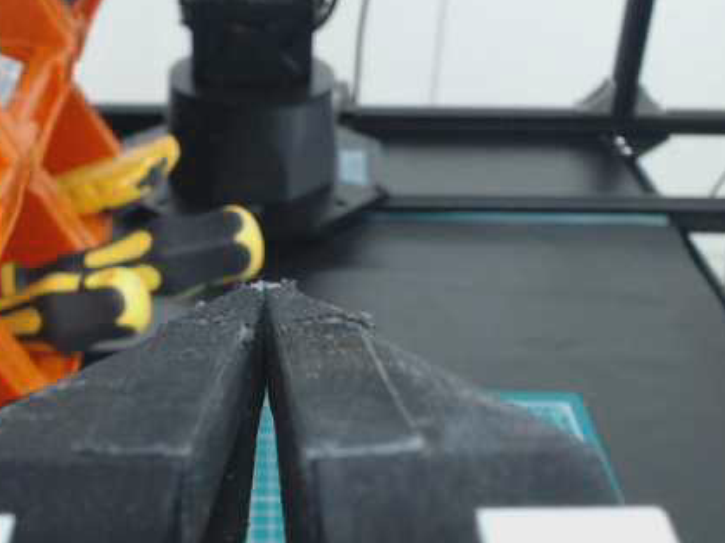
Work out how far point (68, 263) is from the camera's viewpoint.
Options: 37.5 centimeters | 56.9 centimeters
37.5 centimeters
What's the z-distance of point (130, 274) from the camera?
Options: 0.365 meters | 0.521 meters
0.365 meters
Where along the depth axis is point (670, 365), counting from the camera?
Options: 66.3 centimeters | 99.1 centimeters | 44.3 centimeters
66.3 centimeters
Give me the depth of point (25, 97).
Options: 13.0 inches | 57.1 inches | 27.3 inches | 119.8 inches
13.0 inches
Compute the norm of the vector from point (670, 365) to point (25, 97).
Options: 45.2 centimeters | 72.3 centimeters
45.2 centimeters
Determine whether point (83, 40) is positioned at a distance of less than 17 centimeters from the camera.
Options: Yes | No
No
